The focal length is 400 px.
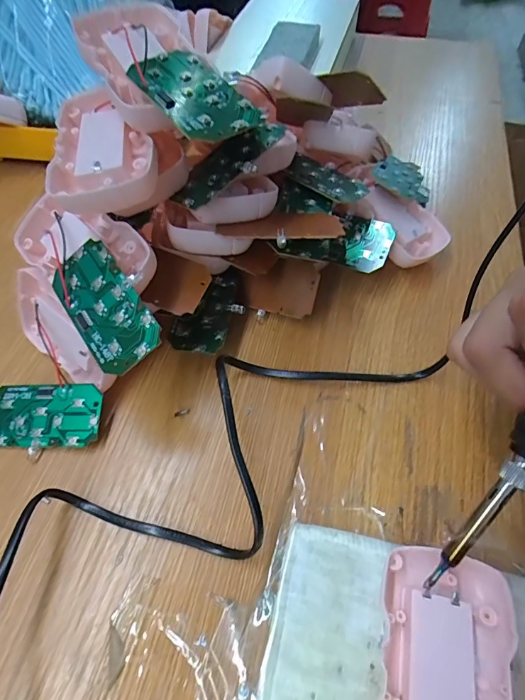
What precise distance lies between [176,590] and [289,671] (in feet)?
0.206

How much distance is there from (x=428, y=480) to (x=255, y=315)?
0.153 meters

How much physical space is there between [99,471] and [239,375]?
0.330 feet

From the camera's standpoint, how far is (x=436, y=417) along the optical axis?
0.242 m

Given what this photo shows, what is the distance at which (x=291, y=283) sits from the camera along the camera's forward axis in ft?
0.905

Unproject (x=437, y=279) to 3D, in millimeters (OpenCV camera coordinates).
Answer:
(134, -54, 308)

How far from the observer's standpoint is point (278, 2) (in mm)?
497

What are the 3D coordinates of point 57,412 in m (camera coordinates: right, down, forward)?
(-0.123, 0.037, 0.241)

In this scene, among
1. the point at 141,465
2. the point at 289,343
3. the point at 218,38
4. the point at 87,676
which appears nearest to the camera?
the point at 87,676

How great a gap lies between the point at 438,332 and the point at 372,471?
0.373 feet

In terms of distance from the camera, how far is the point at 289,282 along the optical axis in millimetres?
276

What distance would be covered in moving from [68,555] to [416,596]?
0.170 metres

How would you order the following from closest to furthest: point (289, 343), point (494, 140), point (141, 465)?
1. point (141, 465)
2. point (289, 343)
3. point (494, 140)

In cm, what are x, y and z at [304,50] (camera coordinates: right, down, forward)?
(4.3, -30.8, 41.3)

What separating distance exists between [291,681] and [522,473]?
132 mm

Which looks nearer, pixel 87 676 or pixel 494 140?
pixel 87 676

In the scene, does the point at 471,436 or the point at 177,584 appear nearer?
the point at 177,584

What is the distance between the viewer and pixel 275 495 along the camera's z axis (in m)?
0.220

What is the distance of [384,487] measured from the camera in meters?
0.223

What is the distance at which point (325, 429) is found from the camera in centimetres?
24.2

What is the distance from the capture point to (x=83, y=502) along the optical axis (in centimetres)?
21.8

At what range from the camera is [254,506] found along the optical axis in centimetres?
19.7

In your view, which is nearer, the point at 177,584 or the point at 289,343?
the point at 177,584
